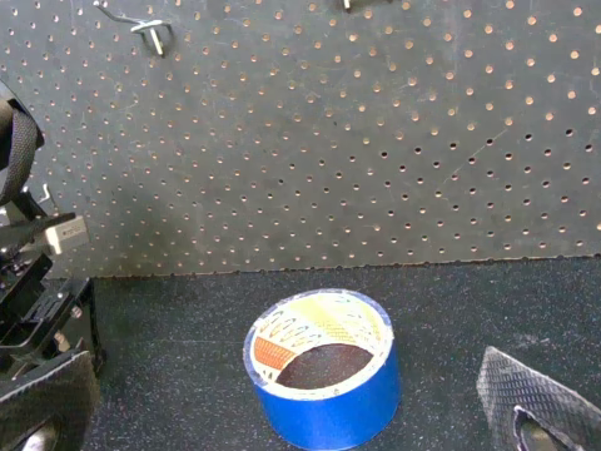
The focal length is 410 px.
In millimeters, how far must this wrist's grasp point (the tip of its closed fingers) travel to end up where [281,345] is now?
186

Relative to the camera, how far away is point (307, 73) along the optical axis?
0.316m

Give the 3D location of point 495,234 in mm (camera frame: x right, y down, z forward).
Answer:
(159, 8, 339)

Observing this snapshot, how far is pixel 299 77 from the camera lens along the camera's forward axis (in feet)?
1.046

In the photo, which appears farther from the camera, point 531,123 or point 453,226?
point 453,226

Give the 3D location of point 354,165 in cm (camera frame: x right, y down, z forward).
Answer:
(4.5, -4.9, 34.0)

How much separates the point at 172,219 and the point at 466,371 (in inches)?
11.50

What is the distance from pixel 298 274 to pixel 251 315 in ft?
0.206

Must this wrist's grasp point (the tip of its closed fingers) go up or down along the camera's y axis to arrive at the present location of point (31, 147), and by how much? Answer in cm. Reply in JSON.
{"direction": "up", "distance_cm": 8.2}

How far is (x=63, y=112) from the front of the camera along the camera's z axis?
38.0cm

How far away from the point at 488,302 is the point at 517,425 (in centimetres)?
24.8

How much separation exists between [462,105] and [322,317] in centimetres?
18.4

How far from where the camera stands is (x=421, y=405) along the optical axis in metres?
0.250

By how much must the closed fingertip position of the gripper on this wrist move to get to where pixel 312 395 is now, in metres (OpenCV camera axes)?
(0.009, 0.056, 0.112)

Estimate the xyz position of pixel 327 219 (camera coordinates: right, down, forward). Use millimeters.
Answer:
(24, -5, 368)

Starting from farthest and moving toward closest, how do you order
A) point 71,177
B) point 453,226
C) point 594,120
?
point 71,177 → point 453,226 → point 594,120

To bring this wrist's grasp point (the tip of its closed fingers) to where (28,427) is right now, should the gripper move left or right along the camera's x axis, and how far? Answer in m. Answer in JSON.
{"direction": "left", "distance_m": 0.046}

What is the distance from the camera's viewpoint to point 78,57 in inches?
13.88

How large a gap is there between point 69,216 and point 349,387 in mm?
270

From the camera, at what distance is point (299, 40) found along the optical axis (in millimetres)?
307

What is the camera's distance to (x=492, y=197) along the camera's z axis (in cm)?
32.6

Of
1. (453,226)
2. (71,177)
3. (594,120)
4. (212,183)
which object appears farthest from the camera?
(71,177)

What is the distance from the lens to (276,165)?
35.6 centimetres

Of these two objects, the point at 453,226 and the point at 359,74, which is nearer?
the point at 359,74

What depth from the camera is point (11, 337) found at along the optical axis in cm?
24.9

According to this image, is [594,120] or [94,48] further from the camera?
[94,48]

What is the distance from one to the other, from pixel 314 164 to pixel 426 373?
0.182 m
